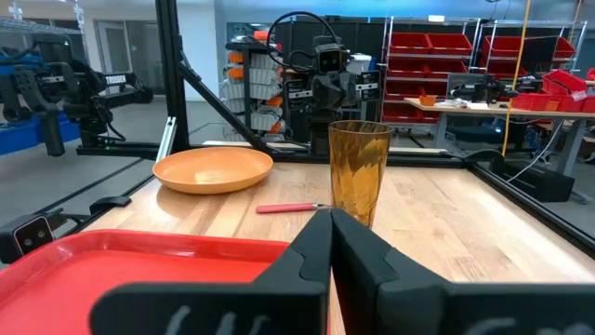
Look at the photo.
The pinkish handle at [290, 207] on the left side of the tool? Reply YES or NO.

YES

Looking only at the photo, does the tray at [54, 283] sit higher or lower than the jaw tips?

lower

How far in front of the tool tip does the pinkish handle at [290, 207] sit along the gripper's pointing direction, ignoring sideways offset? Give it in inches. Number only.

14.0

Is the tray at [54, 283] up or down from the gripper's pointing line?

down

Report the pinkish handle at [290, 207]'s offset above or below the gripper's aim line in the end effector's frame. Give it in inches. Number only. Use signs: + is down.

7.3

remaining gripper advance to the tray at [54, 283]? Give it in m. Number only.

0.165

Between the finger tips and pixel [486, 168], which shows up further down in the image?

the finger tips

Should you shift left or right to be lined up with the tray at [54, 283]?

left

